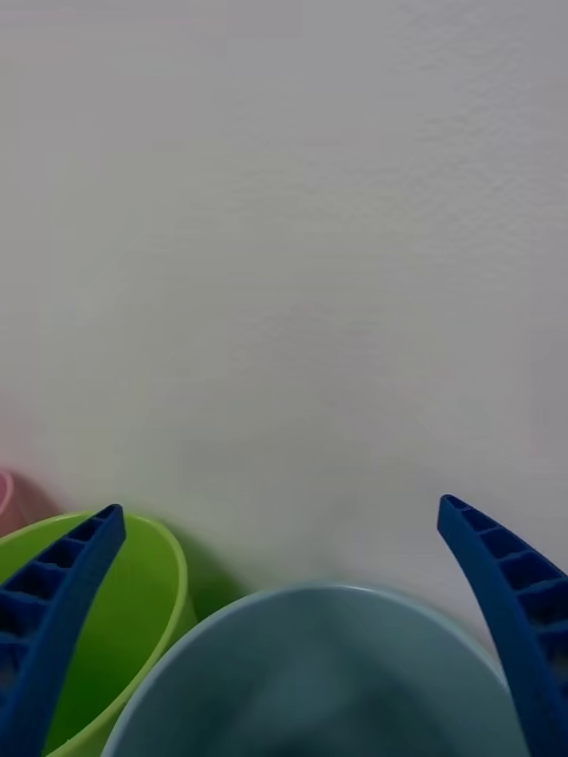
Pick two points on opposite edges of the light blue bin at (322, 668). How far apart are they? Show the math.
Actual span ≈ 14.5 cm
Edge pixels: (153, 670), (497, 670)
Span in pixels = 497 - 153 = 344 px
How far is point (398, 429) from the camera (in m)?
0.196
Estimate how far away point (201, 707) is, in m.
0.221
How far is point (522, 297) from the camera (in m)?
0.152
